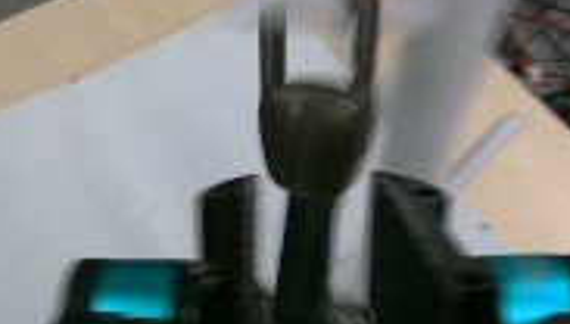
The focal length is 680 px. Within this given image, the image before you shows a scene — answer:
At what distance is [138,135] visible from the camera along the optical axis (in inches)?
14.21

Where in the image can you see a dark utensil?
(309, 288)

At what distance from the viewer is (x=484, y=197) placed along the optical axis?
13.29 inches

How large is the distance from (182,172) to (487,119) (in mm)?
163

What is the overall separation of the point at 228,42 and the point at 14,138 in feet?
0.436

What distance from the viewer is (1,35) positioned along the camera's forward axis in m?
0.428

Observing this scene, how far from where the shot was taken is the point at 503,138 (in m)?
0.221

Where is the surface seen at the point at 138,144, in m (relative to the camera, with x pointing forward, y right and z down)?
(0.357, -0.078, -0.009)

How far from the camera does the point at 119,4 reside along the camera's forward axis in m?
0.442

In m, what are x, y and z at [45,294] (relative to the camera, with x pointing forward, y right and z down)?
(0.308, -0.113, 0.062)

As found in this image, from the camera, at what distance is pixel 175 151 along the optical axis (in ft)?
1.163

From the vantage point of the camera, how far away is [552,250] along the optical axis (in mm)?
328

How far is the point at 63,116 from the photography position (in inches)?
14.51
